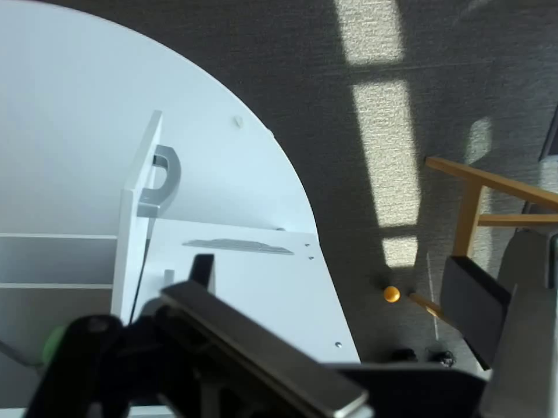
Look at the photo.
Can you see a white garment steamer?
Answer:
No.
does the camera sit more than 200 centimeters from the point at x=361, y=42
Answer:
No.
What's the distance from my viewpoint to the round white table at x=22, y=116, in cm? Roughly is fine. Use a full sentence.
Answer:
The z-distance from the camera to the round white table at x=22, y=116 is 60 centimeters.
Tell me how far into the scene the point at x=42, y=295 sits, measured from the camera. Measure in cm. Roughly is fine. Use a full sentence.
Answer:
The z-distance from the camera to the point at x=42, y=295 is 54 centimeters.
